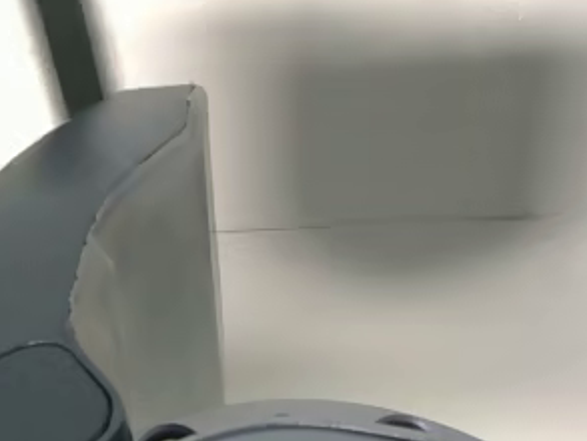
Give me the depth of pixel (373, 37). Looks like 8.5 inches.
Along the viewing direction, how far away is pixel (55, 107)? Looks like 9.0 inches.
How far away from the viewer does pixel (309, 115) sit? Maybe 9.1 inches.
